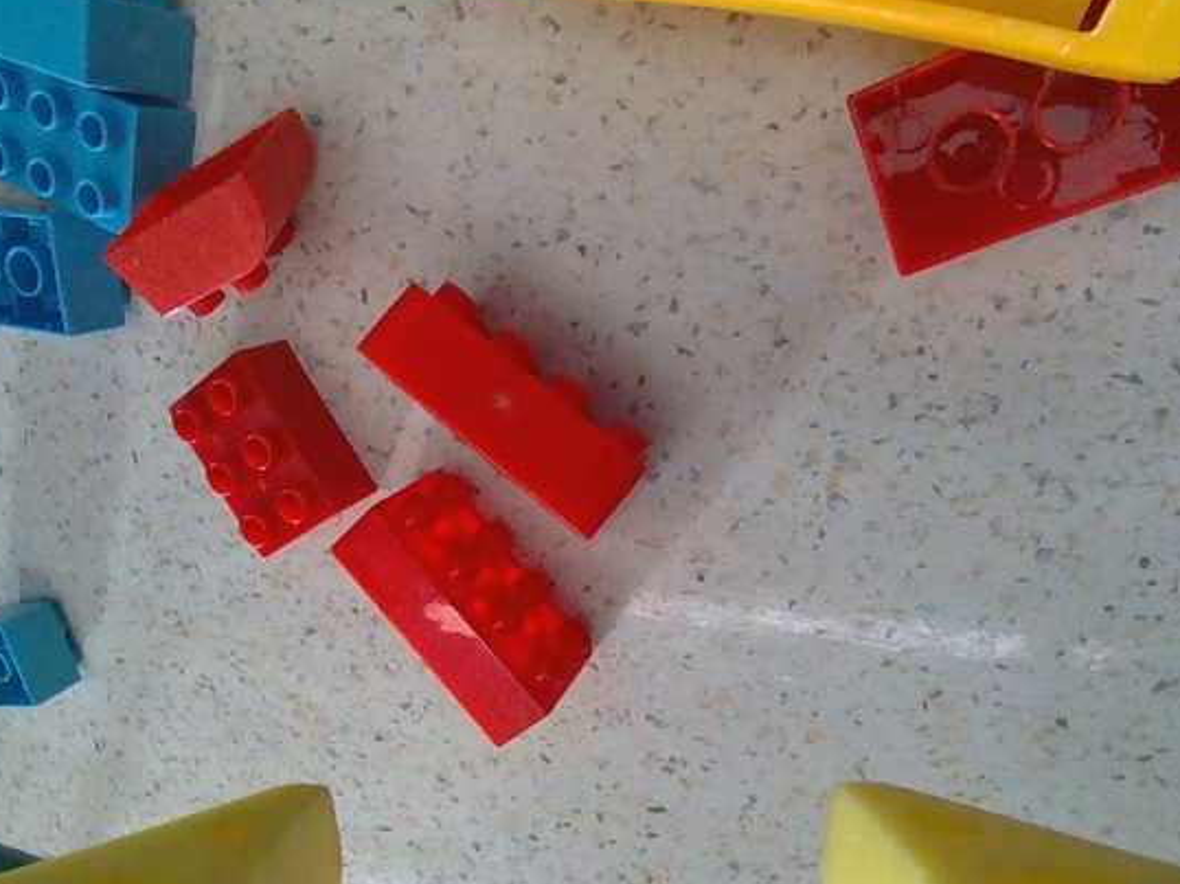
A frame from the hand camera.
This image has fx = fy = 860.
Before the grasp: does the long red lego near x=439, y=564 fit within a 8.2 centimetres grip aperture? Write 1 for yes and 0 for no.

1

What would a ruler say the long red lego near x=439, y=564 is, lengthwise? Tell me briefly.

6.2 centimetres end to end.

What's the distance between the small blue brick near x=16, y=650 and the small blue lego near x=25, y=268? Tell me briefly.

Approximately 13.1 centimetres.

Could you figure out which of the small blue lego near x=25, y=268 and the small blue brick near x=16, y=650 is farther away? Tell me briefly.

The small blue brick, I'd say.

